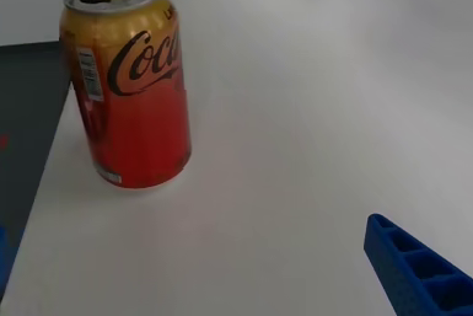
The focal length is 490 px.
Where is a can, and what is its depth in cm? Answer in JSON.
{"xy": [123, 55], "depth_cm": 23.8}
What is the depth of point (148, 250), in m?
0.25
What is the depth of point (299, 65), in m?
0.41
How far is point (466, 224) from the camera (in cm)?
26.6
